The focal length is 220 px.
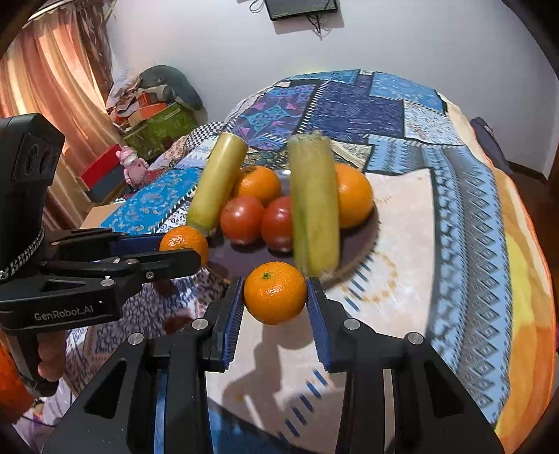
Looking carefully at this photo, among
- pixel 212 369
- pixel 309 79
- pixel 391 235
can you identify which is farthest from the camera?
pixel 309 79

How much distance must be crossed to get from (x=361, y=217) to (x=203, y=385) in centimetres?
17.7

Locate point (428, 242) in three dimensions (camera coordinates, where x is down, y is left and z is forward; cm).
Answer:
(0.9, -13.9, 15.6)

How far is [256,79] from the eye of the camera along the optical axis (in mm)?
1182

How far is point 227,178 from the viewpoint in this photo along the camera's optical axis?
208 millimetres

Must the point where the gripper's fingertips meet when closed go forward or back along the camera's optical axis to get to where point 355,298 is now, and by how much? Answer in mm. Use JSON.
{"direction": "forward", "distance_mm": 24}

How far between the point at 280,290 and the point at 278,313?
12 millimetres

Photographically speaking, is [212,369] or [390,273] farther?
[390,273]

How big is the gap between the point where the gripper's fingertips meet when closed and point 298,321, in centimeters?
4.2

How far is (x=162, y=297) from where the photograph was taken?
7.31 inches

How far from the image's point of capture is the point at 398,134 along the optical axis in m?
0.31

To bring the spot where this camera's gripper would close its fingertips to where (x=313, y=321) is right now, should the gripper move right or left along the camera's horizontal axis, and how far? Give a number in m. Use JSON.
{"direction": "right", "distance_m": 0.018}

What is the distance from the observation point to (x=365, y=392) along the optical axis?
0.04 m

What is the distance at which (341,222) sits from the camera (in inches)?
7.30

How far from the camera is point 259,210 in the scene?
19.6 centimetres

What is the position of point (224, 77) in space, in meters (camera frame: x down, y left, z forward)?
(-1.086, 0.342, 1.209)

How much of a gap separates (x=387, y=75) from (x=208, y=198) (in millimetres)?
611

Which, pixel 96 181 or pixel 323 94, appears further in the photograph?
pixel 96 181

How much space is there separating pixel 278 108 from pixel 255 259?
42.4cm

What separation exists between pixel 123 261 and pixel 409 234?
22.3cm

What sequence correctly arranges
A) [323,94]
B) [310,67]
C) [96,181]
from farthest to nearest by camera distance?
[310,67], [96,181], [323,94]

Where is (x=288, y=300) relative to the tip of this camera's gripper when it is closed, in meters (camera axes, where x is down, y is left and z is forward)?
(-0.003, -0.006, -0.029)

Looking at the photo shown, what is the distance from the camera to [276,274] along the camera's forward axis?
107 mm

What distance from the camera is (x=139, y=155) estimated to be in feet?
4.54

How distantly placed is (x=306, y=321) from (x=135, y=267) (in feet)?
0.40

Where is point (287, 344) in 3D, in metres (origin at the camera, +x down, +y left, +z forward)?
(0.081, -0.010, 0.140)

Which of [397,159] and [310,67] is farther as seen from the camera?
[310,67]
